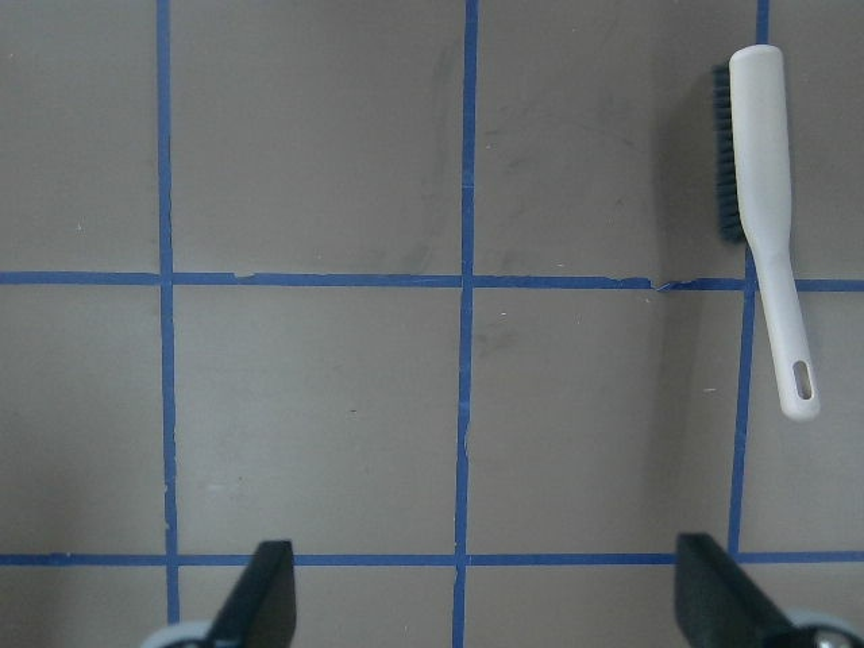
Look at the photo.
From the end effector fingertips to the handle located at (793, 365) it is 0.381 m.
